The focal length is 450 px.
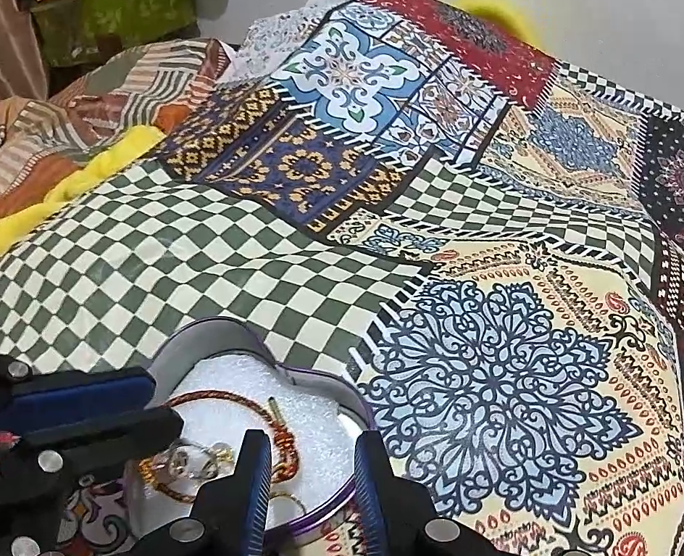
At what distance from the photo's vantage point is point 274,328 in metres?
0.217

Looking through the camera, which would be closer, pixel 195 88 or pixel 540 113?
pixel 540 113

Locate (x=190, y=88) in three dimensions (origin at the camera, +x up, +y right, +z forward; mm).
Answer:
(385, -289, 802)

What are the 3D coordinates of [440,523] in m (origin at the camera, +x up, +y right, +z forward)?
(-0.046, 0.020, 0.075)

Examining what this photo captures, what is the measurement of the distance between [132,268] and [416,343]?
0.166 metres

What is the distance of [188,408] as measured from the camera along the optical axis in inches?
6.86

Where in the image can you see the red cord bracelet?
(234, 399)

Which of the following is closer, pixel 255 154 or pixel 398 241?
pixel 398 241

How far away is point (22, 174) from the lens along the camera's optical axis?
23.51 inches

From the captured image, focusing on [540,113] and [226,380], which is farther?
[540,113]

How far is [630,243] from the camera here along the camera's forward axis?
0.271 meters

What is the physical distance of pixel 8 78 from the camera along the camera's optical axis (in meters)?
1.209

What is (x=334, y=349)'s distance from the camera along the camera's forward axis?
20.6 cm

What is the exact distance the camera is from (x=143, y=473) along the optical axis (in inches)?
6.01

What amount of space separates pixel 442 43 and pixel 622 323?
395mm

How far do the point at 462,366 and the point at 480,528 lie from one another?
0.075 metres

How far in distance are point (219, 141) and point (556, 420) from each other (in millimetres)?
307

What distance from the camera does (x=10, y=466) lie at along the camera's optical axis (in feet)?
0.272
